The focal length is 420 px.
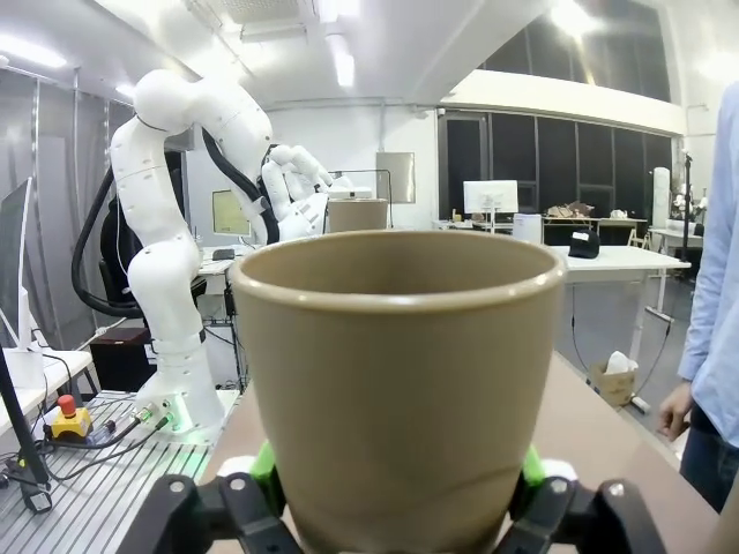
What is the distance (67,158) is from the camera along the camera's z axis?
3.062 metres

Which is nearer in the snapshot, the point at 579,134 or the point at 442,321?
the point at 442,321

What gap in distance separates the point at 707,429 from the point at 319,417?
0.760m

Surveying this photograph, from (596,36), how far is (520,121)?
1.956 m

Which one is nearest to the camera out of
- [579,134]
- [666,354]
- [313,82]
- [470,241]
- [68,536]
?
[470,241]

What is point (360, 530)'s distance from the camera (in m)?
0.083

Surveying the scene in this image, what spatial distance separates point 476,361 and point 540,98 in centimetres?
624.3

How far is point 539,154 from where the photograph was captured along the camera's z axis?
552.8cm

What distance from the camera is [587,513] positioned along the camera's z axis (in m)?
0.085

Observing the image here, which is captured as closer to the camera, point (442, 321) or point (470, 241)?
point (442, 321)

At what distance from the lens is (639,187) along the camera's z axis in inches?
218.39

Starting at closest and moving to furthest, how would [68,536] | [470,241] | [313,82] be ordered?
1. [470,241]
2. [68,536]
3. [313,82]

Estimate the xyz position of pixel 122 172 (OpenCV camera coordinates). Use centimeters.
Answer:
(-44.1, -21.9, 63.3)

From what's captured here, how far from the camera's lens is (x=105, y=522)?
50.5cm

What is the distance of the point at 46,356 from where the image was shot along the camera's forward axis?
794mm

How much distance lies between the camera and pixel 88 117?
10.755ft

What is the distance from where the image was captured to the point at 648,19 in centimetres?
443.2

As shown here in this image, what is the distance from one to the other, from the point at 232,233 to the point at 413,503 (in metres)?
3.312

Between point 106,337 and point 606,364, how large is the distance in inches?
117.46

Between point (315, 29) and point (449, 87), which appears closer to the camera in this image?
point (315, 29)

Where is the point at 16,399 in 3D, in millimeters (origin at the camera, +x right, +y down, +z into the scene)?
(-497, 150, 419)

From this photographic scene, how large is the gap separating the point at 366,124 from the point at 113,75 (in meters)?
3.477

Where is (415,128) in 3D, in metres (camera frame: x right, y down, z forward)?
(0.672, -2.355, 5.546)
